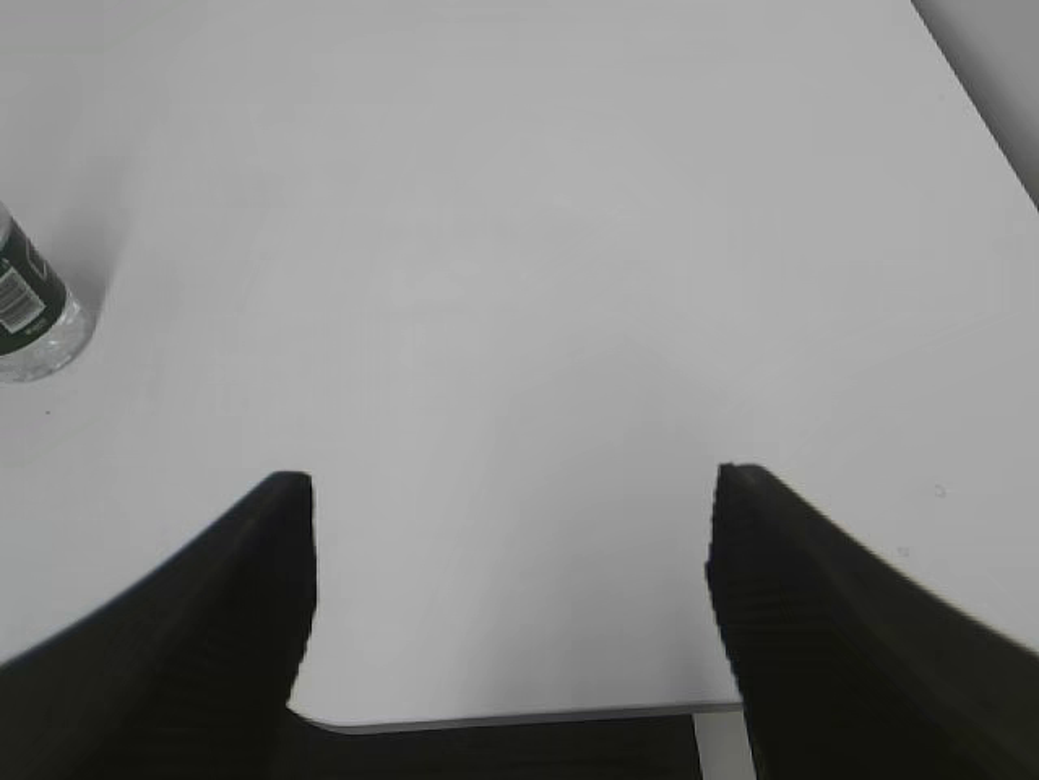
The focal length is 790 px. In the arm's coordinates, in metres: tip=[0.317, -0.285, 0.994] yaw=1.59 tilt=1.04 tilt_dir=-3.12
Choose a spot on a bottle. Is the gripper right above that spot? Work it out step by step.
Bottle: pixel (44, 325)
Going straight down, the gripper lands at: (511, 772)
Error right in the picture ≈ -0.233 m
Error up in the picture ≈ 0.203 m
Picture right, in the arm's axes = (cos(yaw), sin(yaw)) = (cos(1.59), sin(1.59)) = (-0.019, 1.000)
Picture up, in the arm's axes = (-sin(yaw), cos(yaw)) = (-1.000, -0.019)
Move = error right · picture right + error up · picture up = -0.233 · (-0.019, 1.000) + 0.203 · (-1.000, -0.019) = (-0.199, -0.237) m
New position = tip + move = (0.317, -0.285) + (-0.199, -0.237) = (0.118, -0.522) m
Length of the move = √((-0.199)² + (-0.237)²) = 0.309 m
Lined up (within 0.02 m)? 0.309 ≥ 0.02, so no
